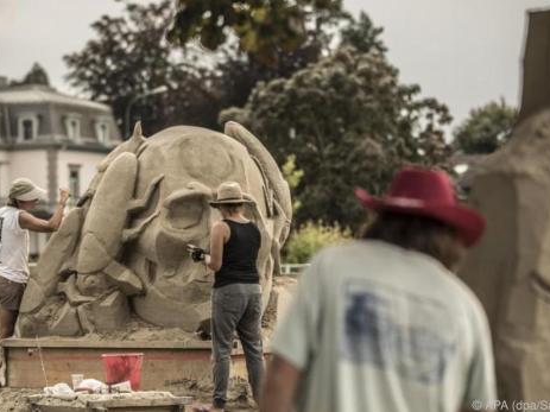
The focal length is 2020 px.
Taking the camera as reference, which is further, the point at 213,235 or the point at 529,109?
the point at 213,235

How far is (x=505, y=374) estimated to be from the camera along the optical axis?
8.70 meters

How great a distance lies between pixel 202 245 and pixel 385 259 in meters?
10.8

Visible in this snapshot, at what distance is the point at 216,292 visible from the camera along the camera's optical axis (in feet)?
48.3

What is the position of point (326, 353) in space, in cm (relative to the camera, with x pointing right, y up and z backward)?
(18, -51, -705)

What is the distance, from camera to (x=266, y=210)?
61.6ft

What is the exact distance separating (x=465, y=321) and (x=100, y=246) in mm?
11433

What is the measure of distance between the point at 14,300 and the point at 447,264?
35.8ft

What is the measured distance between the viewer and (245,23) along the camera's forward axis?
11816mm

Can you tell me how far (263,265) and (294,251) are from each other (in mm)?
24926

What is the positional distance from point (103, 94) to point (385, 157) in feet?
57.4

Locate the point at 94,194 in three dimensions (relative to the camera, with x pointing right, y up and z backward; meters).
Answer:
(-1.67, 0.11, -18.73)

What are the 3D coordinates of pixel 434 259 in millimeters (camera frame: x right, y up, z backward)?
(575, -193, -7274)

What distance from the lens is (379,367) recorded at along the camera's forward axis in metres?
7.00

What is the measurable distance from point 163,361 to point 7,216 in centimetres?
185

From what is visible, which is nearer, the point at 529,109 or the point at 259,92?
the point at 529,109

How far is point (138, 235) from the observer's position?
60.1 ft

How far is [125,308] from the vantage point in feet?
60.1

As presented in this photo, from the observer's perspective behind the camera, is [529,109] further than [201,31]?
No

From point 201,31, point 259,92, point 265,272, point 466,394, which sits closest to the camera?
point 466,394

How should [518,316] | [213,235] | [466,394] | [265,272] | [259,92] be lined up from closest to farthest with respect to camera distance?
1. [466,394]
2. [518,316]
3. [213,235]
4. [265,272]
5. [259,92]

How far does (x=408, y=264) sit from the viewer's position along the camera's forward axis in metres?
7.08

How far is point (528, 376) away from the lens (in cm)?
868
